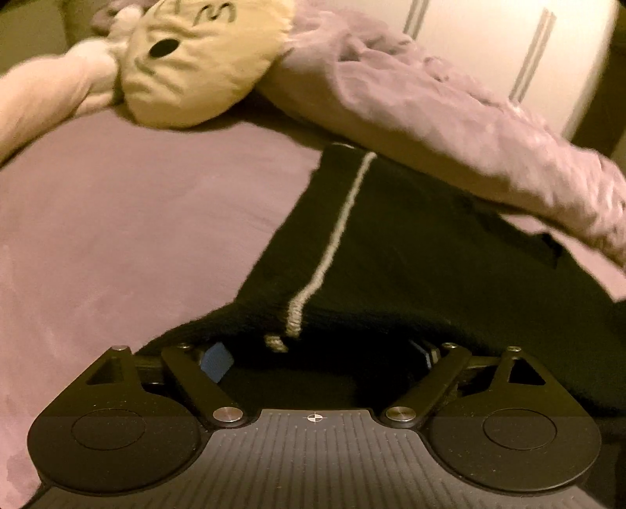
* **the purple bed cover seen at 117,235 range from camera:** 186 millimeters
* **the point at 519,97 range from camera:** 1339 millimeters
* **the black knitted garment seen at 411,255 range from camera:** 214 millimeters
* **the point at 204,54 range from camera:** 262 millimeters
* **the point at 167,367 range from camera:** 78 millimeters
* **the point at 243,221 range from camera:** 224 millimeters
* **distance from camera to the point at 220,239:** 207 millimeters
